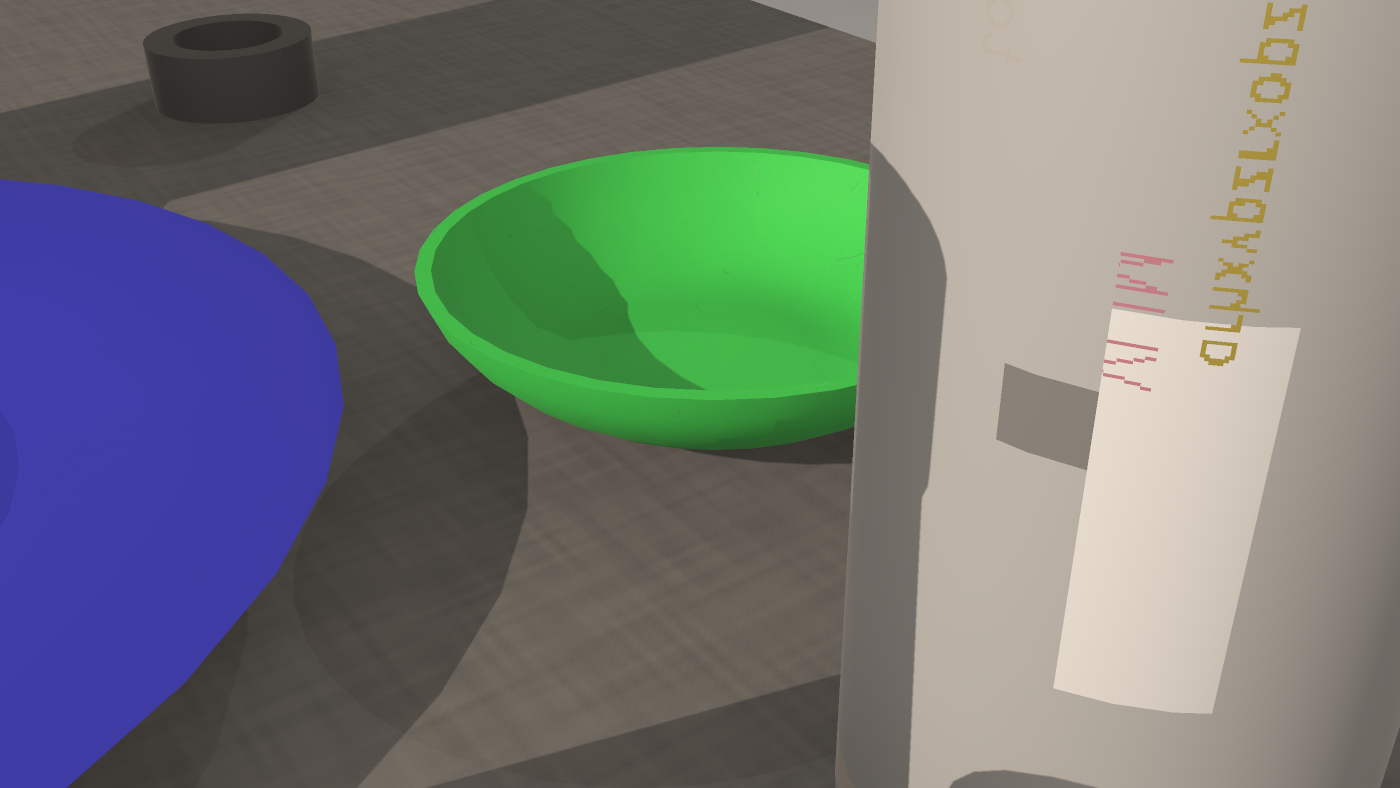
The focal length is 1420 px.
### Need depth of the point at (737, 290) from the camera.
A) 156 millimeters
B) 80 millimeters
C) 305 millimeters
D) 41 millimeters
C)

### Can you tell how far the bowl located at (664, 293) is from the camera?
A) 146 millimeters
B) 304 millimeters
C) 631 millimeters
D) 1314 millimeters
B)

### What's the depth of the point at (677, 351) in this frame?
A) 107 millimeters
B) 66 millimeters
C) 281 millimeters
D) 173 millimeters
C)

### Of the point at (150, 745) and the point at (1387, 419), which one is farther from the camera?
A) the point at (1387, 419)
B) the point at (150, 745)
B)

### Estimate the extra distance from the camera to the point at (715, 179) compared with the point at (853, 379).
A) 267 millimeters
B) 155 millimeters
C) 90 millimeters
C)

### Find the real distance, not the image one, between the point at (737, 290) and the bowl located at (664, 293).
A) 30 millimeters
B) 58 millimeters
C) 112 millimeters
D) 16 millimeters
D)

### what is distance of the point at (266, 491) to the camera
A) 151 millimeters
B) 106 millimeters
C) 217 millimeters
C)

